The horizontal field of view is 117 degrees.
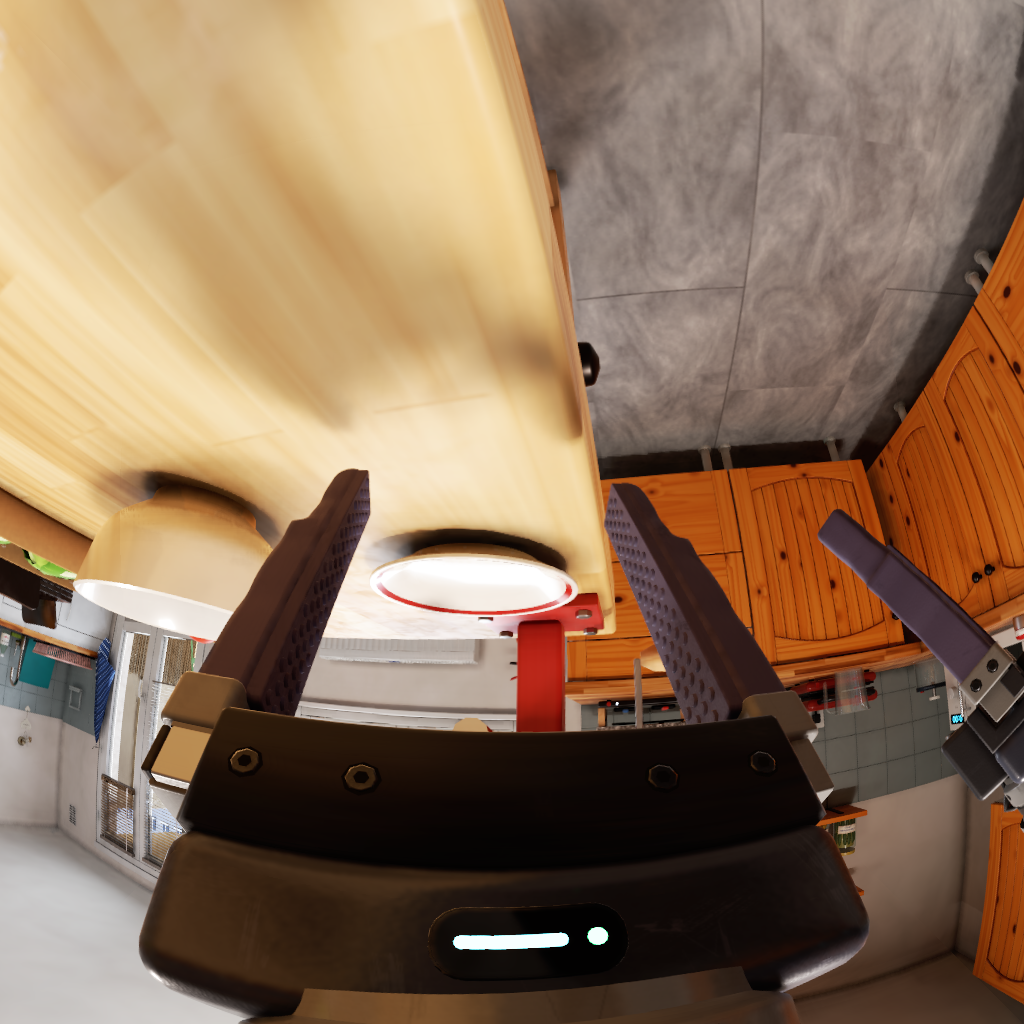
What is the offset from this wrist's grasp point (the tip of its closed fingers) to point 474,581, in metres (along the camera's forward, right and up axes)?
(0.190, -0.020, -0.055)

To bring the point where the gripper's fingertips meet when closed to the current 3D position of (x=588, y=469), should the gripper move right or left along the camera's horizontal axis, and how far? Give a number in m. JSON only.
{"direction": "right", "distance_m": 0.043}

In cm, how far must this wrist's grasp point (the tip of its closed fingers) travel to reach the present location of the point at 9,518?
38.0

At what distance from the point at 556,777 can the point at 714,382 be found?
164.7 centimetres

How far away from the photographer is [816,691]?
1.48m

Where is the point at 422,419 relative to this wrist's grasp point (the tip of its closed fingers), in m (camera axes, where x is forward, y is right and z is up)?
(0.019, -0.027, 0.031)

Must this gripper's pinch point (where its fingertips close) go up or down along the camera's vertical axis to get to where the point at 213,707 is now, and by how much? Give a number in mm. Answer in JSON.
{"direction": "down", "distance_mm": 35}

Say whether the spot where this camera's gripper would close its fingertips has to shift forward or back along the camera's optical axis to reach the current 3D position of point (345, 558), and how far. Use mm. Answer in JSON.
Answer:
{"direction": "back", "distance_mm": 37}

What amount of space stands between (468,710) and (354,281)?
7.163ft

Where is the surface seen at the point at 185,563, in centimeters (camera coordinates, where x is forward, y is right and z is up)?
(19.7, -15.1, -2.4)

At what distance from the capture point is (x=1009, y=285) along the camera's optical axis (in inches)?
25.77

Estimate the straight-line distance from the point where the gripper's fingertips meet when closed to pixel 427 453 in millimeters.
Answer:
54

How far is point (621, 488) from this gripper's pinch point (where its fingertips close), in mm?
44

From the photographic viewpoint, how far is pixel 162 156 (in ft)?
0.26

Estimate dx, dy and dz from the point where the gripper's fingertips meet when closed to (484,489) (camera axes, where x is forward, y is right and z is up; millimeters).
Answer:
(71, -6, 6)

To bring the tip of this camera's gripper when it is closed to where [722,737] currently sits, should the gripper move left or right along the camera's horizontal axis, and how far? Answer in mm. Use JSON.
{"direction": "right", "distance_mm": 37}

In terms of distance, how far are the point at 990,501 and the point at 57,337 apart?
161.3 cm

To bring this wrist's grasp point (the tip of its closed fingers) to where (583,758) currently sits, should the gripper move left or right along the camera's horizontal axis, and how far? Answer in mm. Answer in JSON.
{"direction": "right", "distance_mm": 16}

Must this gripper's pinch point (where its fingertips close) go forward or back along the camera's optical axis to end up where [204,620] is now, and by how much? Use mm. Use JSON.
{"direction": "forward", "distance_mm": 127}

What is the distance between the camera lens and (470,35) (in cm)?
6.6
